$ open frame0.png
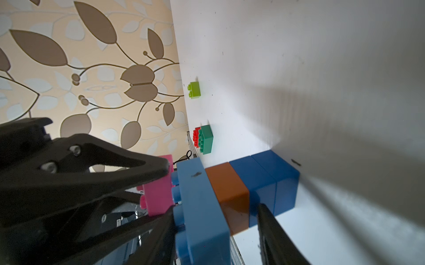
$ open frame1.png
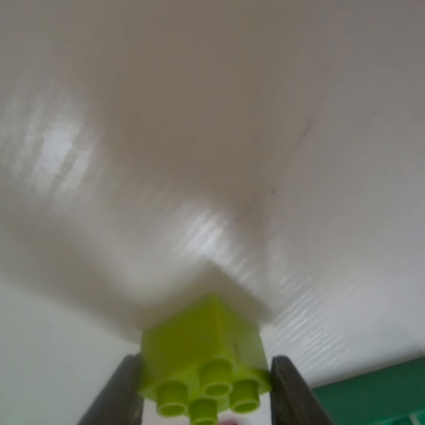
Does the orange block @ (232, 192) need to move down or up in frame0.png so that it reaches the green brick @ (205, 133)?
up

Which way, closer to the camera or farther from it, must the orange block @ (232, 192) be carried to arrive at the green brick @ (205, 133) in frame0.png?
farther

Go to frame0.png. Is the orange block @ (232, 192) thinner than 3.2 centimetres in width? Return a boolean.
true

